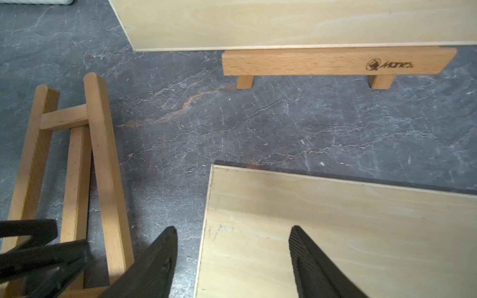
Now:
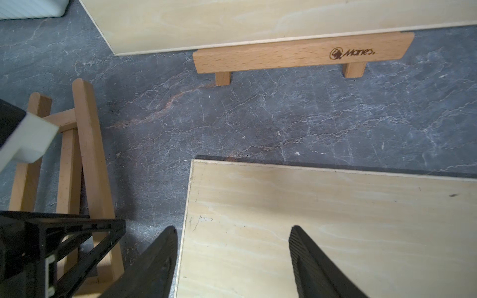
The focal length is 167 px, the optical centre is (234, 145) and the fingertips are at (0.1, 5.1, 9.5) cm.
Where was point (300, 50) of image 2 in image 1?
[337, 59]
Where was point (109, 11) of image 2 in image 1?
[135, 3]
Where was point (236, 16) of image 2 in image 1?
[273, 19]
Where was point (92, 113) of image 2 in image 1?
[105, 111]
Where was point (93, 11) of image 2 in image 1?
[118, 2]
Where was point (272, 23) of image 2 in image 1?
[309, 29]
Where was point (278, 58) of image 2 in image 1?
[312, 65]
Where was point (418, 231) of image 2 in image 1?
[447, 249]
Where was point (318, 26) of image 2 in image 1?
[357, 35]
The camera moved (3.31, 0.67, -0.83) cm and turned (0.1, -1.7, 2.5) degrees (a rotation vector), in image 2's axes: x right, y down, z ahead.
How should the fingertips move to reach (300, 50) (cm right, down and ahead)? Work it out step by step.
In image 1: (337, 59)
Lens distortion: small
With the camera's turn undone = (337, 59) rotated by (-0.1, 1.7, -2.5) degrees = (340, 53)
Parallax in x = 340 - 300 = 40 px
Pixels from centre = 340 - 234 = 106 px
Depth = (focal length · move right - pixels from centre · move ahead) / parallax = (167 · 3.31 - 106 · (-0.83)) / 40 = (552.77 - (-87.98)) / 40 = 640.75 / 40 = 16.0 cm
Right of the camera ≈ 6.3 cm
Down from the camera ≈ -8.5 cm
From the fingertips = (right, down, depth) - fingertips = (6.3, -8.5, 16.0) - (0.1, 5.1, 9.5) = (6.2, -13.6, 6.5) cm
Is that point where the fingertips would close? no
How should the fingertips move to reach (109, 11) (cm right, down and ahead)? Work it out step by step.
In image 1: (135, 3)
Lens distortion: small
With the camera's turn undone = (135, 3) rotated by (-0.1, 1.7, -2.5) degrees = (136, 10)
Parallax in x = 136 - 109 = 27 px
Pixels from centre = 136 - 234 = -98 px
Depth = (focal length · move right - pixels from centre · move ahead) / parallax = (167 · 3.31 - (-98) · (-0.83)) / 27 = (552.77 - 81.34) / 27 = 471.43 / 27 = 17.5 cm
Right of the camera ≈ -13.2 cm
Down from the camera ≈ -13.2 cm
From the fingertips = (right, down, depth) - fingertips = (-13.2, -13.2, 17.5) - (0.1, 5.1, 9.5) = (-13.3, -18.3, 8.0) cm
Is that point where the fingertips would close? no
